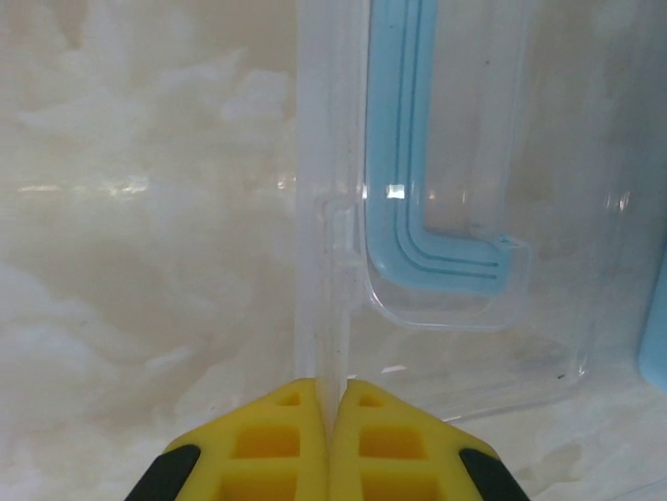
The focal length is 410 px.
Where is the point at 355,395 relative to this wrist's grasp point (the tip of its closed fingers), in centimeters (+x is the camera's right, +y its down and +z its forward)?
(0.5, -0.6, -1.0)

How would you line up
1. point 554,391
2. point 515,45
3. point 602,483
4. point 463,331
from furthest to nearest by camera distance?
point 602,483
point 554,391
point 463,331
point 515,45

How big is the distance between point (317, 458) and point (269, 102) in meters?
0.10

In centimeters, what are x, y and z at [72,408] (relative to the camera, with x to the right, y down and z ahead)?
(-8.0, 4.8, 12.7)

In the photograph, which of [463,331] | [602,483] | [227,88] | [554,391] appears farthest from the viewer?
[602,483]

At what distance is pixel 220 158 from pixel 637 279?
0.19 metres

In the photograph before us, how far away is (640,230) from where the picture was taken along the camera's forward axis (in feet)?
0.57

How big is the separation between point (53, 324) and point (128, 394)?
0.104ft

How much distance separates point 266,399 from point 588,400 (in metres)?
0.18

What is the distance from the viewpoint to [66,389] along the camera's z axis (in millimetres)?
125

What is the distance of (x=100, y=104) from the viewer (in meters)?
0.11

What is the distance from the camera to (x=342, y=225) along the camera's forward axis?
0.14m

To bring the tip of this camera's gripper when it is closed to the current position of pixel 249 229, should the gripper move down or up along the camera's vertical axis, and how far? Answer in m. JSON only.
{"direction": "up", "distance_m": 0.042}

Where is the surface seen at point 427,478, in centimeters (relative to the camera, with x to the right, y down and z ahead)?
(1.5, 3.2, 5.9)

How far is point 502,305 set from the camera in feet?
0.54

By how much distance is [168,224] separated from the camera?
0.12 m

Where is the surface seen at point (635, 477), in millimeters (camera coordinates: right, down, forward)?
(169, 123, 223)

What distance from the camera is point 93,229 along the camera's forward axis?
115 mm

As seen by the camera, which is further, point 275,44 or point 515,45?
point 515,45

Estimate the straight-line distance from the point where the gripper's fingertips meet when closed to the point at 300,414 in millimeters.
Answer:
20

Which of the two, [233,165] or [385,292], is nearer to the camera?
[233,165]

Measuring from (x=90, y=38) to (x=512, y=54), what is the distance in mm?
128

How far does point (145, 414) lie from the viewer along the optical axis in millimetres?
134

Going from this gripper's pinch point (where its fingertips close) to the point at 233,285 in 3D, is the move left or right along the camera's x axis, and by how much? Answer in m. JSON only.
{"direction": "left", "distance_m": 0.030}

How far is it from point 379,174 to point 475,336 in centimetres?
7.9

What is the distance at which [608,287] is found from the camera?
7.03 inches

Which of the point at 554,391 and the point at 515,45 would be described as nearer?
the point at 515,45
